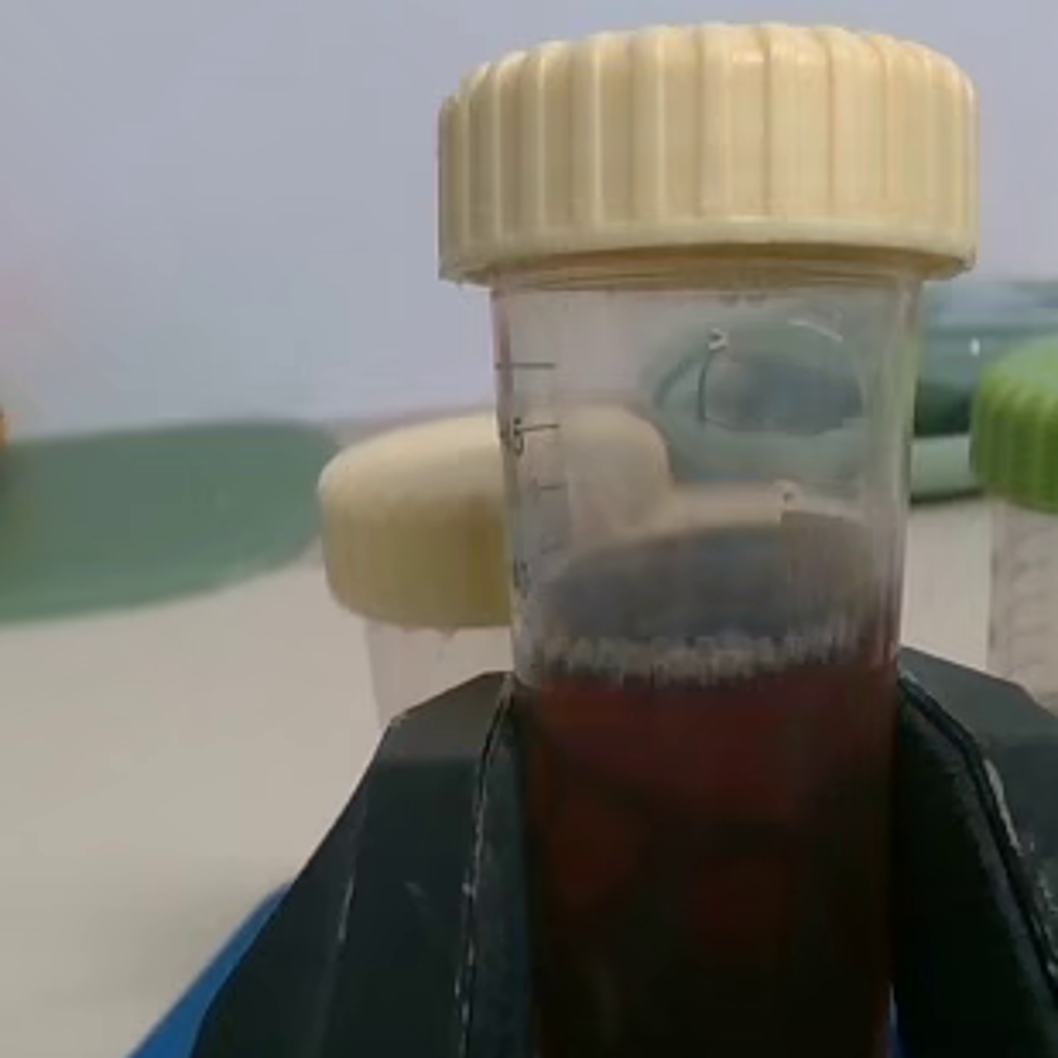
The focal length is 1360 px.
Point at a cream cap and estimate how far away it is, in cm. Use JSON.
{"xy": [717, 135], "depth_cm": 7.0}
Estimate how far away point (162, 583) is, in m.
0.42
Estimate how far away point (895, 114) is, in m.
0.07
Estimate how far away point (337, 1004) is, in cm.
6.3
